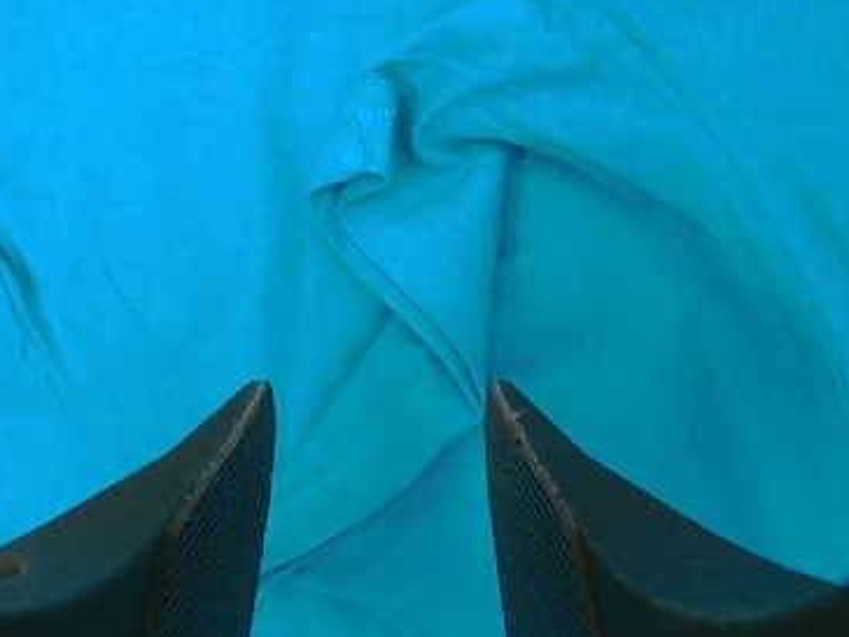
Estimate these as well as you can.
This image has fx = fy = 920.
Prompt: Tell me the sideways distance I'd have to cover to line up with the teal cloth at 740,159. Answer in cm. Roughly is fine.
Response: 8 centimeters right.

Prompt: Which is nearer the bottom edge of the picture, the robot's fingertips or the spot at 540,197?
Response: The robot's fingertips.

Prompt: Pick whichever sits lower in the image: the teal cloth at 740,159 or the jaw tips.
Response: The jaw tips.

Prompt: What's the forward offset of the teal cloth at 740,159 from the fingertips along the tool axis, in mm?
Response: Around 72 millimeters.

